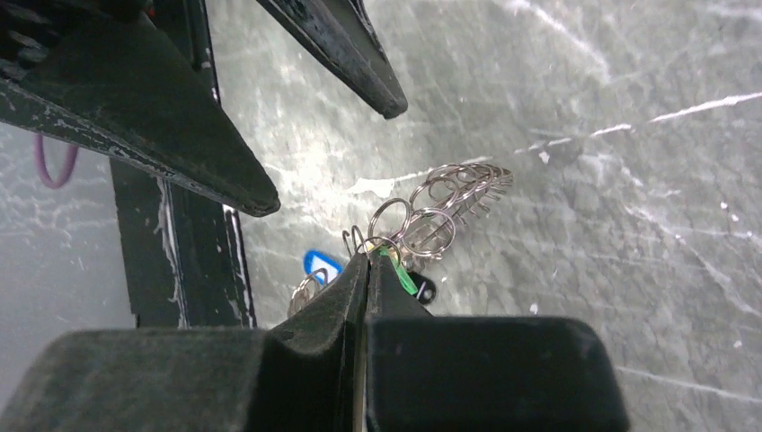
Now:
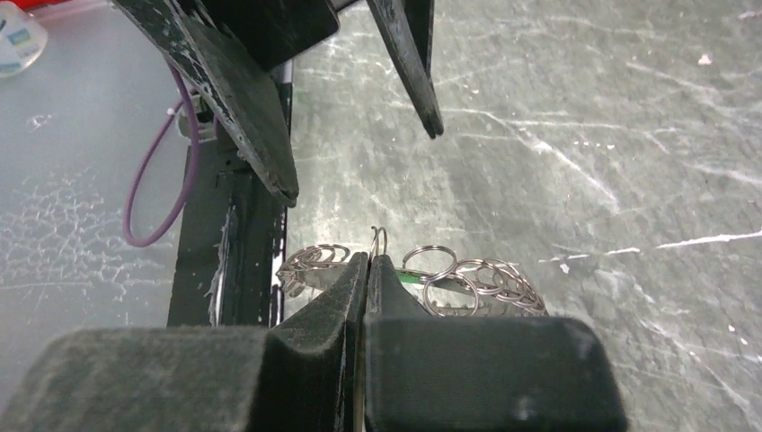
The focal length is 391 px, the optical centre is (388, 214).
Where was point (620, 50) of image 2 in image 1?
out of view
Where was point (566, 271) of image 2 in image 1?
[546, 160]
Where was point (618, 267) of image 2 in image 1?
[605, 149]
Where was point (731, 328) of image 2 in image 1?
[724, 205]
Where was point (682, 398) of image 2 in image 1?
[662, 282]
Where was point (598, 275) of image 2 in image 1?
[581, 161]
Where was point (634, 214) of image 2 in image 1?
[628, 82]
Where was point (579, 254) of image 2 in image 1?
[560, 138]
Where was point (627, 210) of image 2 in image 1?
[620, 77]
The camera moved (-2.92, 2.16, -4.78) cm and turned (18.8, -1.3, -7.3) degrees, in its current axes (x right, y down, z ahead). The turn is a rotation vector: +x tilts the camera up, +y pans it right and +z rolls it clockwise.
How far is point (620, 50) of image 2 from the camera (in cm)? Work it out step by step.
Match in image 1: out of view, so can't triangulate
Estimated depth ~ 40.4 cm
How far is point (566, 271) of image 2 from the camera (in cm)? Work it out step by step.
Match in image 1: (546, 160)
Lens distortion: small
With the camera's turn undone = (546, 160) rotated by (-18.8, 1.3, 7.3) degrees = (557, 311)
Shift in y = 311 - 271 = 40 px
Pixels from centre = 311 - 214 = 97 px
Depth = (focal length * move down - pixels from centre * move ahead) / shift = (391 * 2.16 - 97 * (-4.78)) / 40 = (844.56 - (-463.66)) / 40 = 1308.22 / 40 = 32.7 cm
